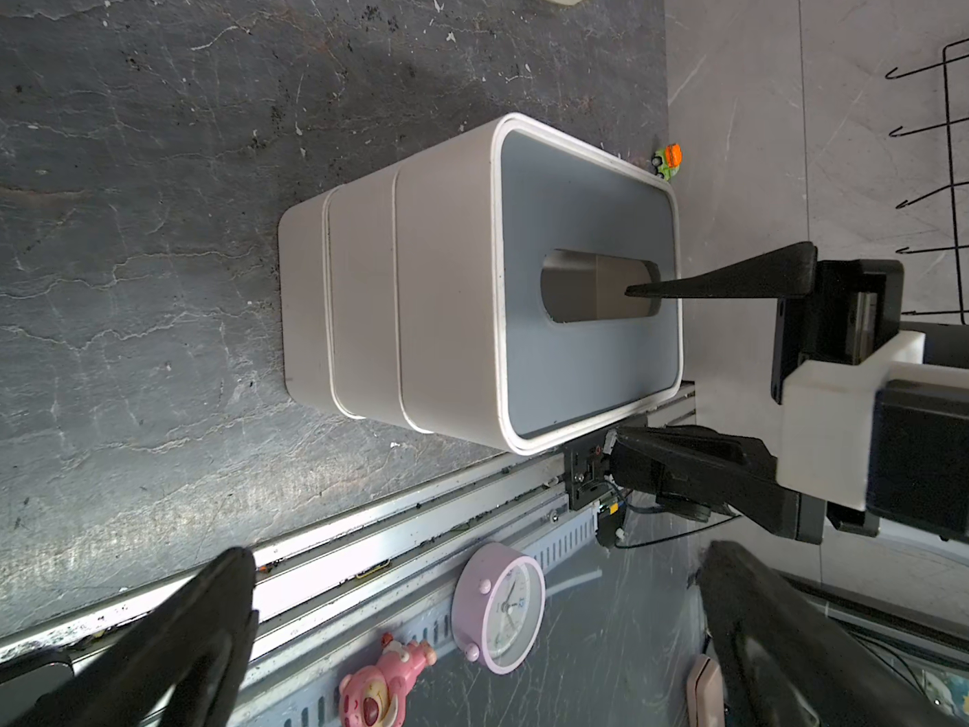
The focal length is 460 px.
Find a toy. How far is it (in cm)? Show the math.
Pixel: (375, 690)
Edges: (352, 675), (405, 703)
Size in pixels = sqrt((405 - 352)^2 + (703 - 675)^2) = 60 px
True size: about 3.7 cm
Depth = focal length * true size / size in pixels = 460 * 3.7 / 60 = 28.4 cm
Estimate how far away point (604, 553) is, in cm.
56.2
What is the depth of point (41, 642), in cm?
20.5
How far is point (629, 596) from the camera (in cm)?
60.6
